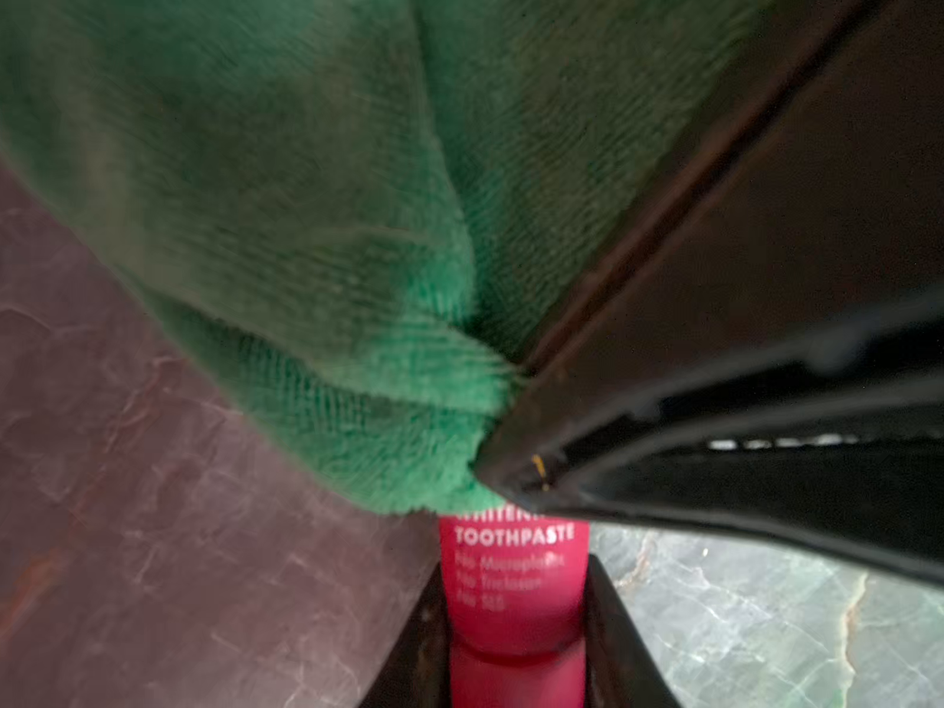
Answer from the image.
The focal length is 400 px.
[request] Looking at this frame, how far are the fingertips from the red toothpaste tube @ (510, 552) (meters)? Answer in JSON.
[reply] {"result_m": 0.030}
